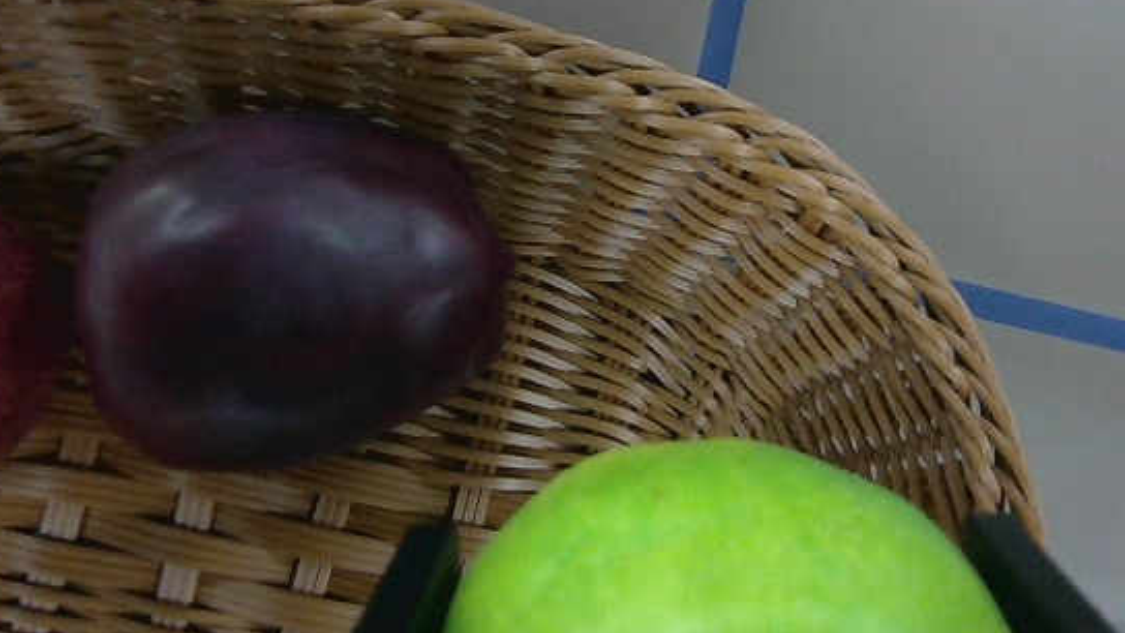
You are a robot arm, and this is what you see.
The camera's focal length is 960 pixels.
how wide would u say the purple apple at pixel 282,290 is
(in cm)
Roughly 9.2cm
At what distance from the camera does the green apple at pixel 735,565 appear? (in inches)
Roughly 4.9in
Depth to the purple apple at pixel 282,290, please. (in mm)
Roughly 189mm
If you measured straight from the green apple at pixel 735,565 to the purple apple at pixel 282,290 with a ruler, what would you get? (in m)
Roughly 0.109m
